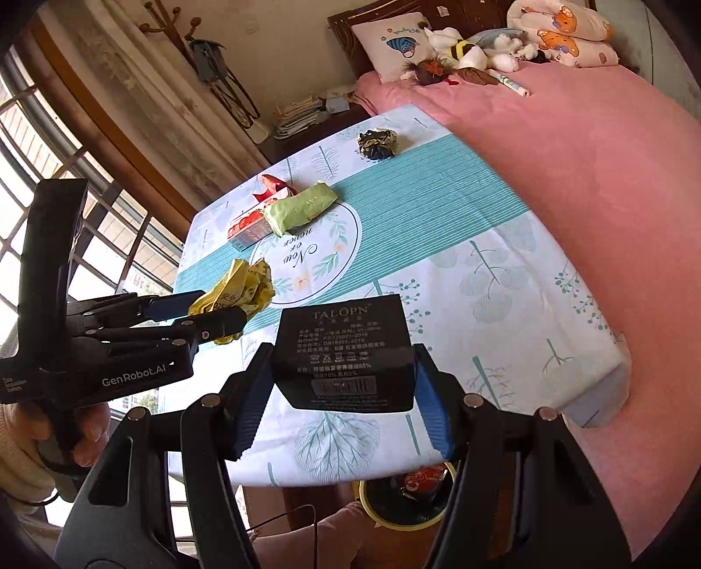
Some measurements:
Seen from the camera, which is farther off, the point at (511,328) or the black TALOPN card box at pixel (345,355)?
the point at (511,328)
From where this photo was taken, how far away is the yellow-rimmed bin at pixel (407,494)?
55.5 cm
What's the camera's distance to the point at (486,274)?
26.6 cm
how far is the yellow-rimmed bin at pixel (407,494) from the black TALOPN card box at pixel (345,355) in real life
76.5 cm
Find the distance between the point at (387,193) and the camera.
39.6 cm
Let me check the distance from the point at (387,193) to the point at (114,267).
78.1 cm
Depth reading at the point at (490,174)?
33.3 cm
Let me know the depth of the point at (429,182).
37.3 cm
